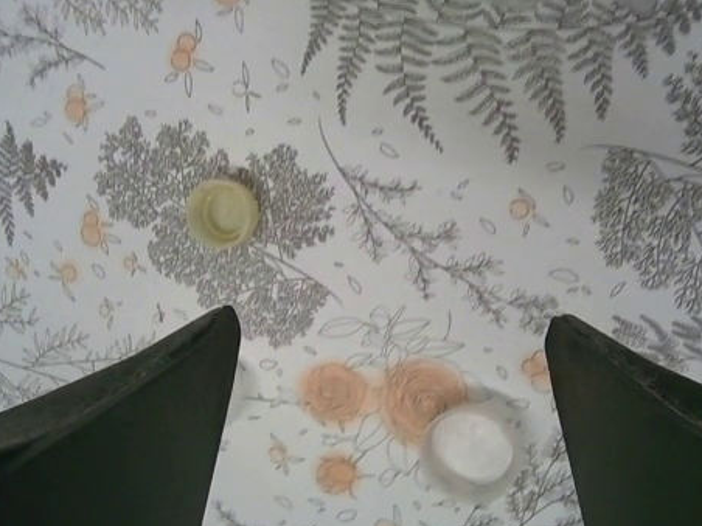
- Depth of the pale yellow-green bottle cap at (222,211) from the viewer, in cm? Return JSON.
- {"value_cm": 28.0}
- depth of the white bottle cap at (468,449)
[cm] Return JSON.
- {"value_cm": 26.2}
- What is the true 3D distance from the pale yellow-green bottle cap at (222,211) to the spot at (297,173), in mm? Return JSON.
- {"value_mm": 40}
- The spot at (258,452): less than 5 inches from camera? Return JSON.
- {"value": false}
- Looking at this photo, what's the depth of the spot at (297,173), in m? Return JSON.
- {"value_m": 0.267}
